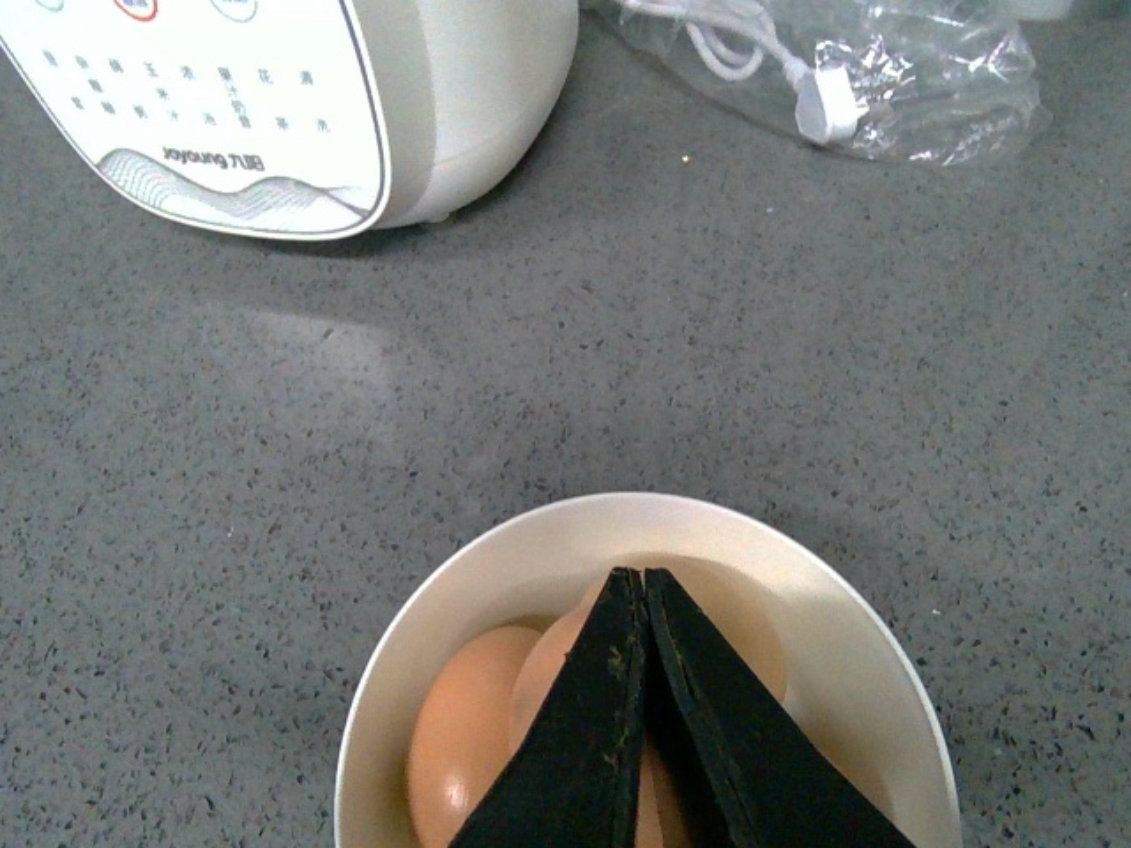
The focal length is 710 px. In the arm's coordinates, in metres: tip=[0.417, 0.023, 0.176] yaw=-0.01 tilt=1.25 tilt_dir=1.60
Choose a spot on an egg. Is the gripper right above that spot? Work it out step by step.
Egg: pixel (462, 734)
Going straight down, the gripper lands at: (640, 787)
Gap right in the picture ≈ -0.036 m
Gap up in the picture ≈ 0.000 m
Picture right, in the arm's axes = (cos(yaw), sin(yaw)) = (cos(-0.01), sin(-0.01)) = (1.000, -0.010)
Picture up, in the arm's axes = (-sin(yaw), cos(yaw)) = (0.010, 1.000)
Move = gap right × picture right + gap up × picture up = -0.036 × (1.000, -0.010) + 0.000 × (0.010, 1.000) = (-0.036, 0.000) m
Goal = tip + move = (0.417, 0.023) + (-0.036, 0.000) = (0.381, 0.023) m
Distance to move = √((-0.036)² + 0.000²) = 0.036 m
Lined up (within 0.02 m)? 0.036 ≥ 0.02, so no
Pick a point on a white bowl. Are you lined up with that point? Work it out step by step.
White bowl: pixel (857, 698)
Going straight down, the gripper lands at: (640, 787)
Gap right in the picture ≈ 0.049 m
Gap up in the picture ≈ 0.007 m
Picture right, in the arm's axes = (cos(yaw), sin(yaw)) = (cos(-0.01), sin(-0.01)) = (1.000, -0.010)
Picture up, in the arm's axes = (-sin(yaw), cos(yaw)) = (0.010, 1.000)
Move = gap right × picture right + gap up × picture up = 0.049 × (1.000, -0.010) + 0.007 × (0.010, 1.000) = (0.049, 0.007) m
Goal = tip + move = (0.417, 0.023) + (0.049, 0.007) = (0.466, 0.030) m
Distance to move = √(0.049² + 0.007²) = 0.049 m
Lined up (within 0.02 m)? 0.049 ≥ 0.02, so no
